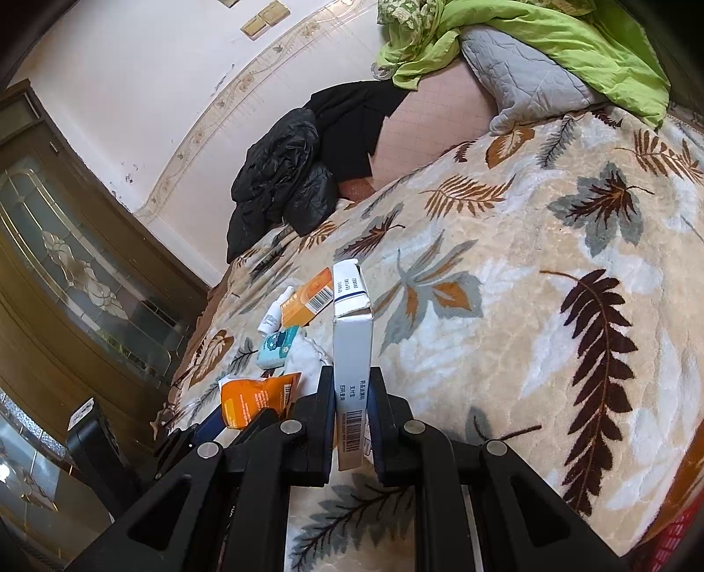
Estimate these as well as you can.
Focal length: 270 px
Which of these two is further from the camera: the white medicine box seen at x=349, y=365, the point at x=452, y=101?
The point at x=452, y=101
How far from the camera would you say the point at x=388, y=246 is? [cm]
Approximately 38.3 centimeters
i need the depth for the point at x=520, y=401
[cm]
Approximately 14.3 centimeters
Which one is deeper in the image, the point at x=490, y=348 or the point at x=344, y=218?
The point at x=344, y=218
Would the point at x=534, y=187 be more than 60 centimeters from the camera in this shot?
Nope
